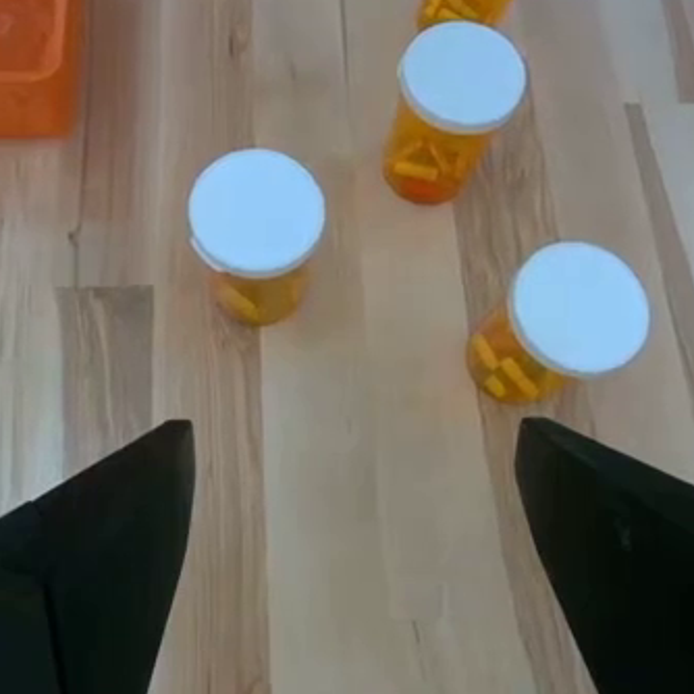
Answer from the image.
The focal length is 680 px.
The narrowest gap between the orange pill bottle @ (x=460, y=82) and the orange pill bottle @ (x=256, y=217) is 4.7 cm.
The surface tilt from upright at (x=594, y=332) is 89 deg.
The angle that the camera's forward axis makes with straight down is 18 deg.
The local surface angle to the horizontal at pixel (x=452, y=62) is 0 deg.
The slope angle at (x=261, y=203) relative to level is 0 deg.
